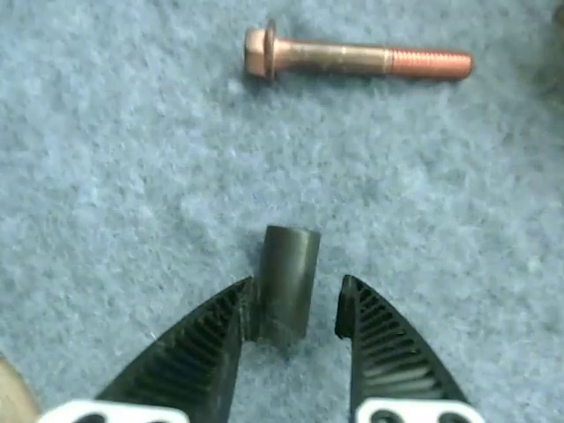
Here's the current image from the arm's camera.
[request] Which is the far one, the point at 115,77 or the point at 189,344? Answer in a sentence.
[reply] My answer is the point at 115,77.
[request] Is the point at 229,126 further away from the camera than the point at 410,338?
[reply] Yes
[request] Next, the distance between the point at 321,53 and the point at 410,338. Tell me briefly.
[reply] approx 3.6 in
